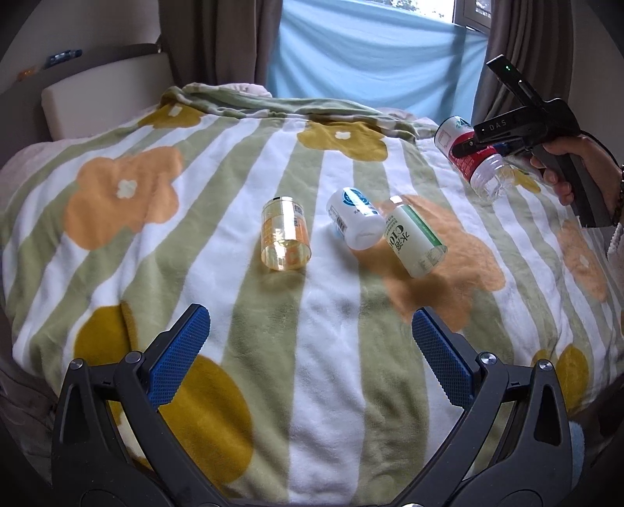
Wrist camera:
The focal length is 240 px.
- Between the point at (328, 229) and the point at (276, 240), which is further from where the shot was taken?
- the point at (328, 229)
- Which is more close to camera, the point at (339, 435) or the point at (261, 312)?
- the point at (339, 435)
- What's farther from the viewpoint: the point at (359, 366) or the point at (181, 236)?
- the point at (181, 236)
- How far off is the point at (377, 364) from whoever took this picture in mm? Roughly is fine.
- roughly 210 mm
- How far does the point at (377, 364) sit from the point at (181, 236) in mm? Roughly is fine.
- roughly 299 mm
